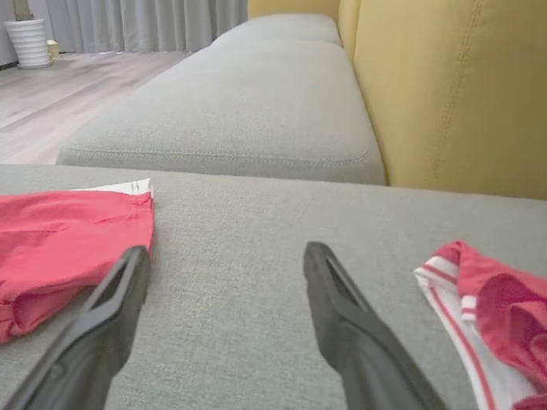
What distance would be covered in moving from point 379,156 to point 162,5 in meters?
3.545

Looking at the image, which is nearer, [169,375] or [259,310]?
[169,375]

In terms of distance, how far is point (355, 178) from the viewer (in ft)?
1.945

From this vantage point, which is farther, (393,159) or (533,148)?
(393,159)

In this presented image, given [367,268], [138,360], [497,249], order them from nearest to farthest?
[138,360], [367,268], [497,249]

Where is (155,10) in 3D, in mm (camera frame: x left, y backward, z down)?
(1093, -3522, -1798)

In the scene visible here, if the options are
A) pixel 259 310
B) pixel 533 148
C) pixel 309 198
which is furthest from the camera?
pixel 533 148

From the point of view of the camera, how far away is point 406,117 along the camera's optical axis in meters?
0.586

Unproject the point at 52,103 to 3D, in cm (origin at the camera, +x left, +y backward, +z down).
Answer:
(126.6, -209.5, -58.9)

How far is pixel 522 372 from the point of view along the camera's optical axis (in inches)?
7.52

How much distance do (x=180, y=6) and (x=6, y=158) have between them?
2650 millimetres

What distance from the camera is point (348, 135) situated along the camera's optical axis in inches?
25.31

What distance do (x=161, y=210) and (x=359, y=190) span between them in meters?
0.202

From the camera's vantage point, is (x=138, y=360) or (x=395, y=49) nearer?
(x=138, y=360)

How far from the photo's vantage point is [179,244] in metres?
0.297

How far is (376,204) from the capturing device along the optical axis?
38.0 centimetres

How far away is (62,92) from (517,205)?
258.8 cm

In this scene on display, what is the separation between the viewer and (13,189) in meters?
0.386

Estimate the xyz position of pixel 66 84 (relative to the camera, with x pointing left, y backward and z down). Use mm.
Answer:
(1395, -2484, -820)

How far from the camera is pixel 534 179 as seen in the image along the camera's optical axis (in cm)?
50.2

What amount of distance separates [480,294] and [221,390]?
0.145 m

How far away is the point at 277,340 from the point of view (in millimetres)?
219

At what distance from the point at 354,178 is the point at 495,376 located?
16.12 inches
